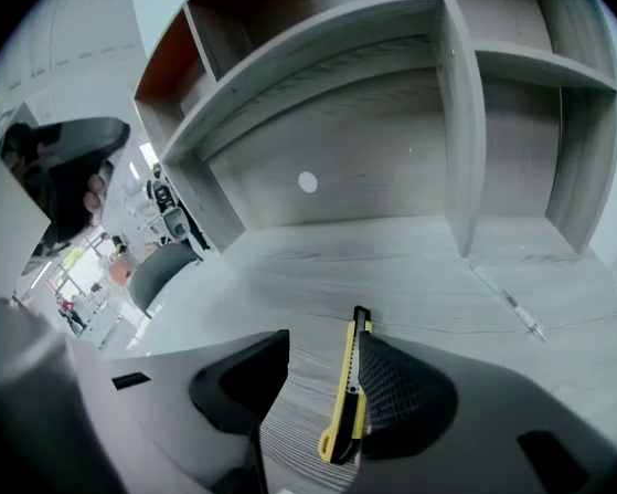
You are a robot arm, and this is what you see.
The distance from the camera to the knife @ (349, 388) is 12.3cm.
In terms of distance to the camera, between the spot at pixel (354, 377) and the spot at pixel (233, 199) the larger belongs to the spot at pixel (233, 199).
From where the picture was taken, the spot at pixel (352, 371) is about 13.6cm away.
